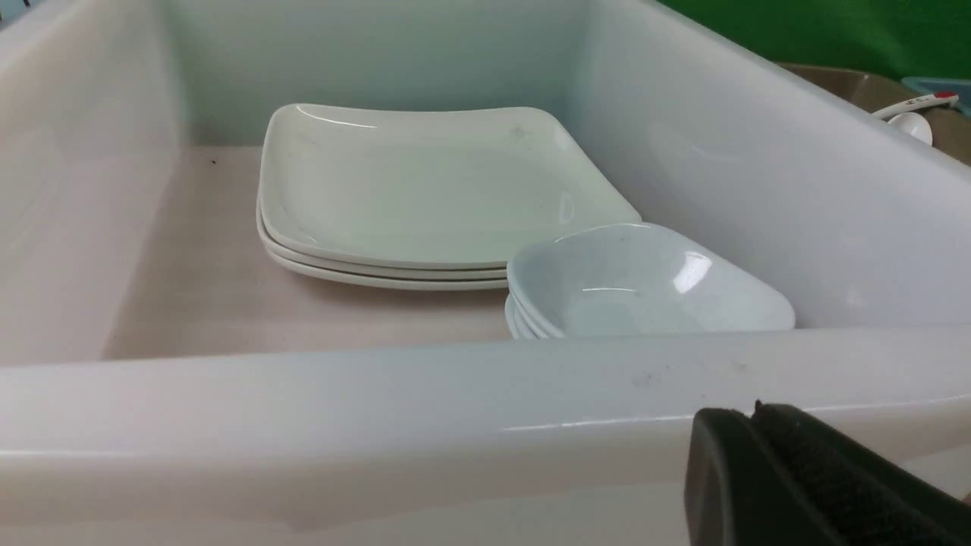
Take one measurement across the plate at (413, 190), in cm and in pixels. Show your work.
Actual span ≈ 23.6 cm
Edge pixels: (260, 185), (616, 190)
Span in pixels = sqrt((616 - 260)^2 + (190 - 185)^2) = 356 px
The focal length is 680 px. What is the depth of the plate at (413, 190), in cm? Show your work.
Depth = focal length * actual span / span in pixels = 680 * 23.6 / 356 = 45.1 cm
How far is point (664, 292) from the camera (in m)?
0.380
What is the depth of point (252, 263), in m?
0.426
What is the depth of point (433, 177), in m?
0.514
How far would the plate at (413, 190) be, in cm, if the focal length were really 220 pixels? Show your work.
Depth = focal length * actual span / span in pixels = 220 * 23.6 / 356 = 14.6 cm
